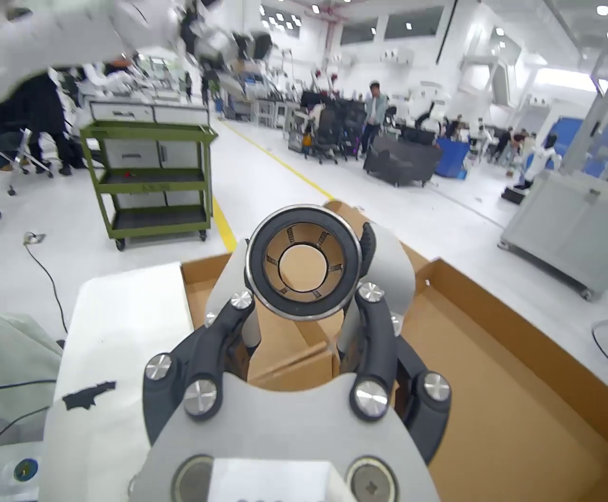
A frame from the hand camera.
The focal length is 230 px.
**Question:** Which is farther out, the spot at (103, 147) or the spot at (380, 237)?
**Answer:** For the spot at (103, 147) versus the spot at (380, 237), the deeper object is the spot at (103, 147).

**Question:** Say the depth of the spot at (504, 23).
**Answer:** Seen from the camera, the spot at (504, 23) lies at a depth of 445 centimeters.

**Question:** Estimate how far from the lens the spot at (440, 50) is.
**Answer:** The depth of the spot at (440, 50) is 506 centimeters.

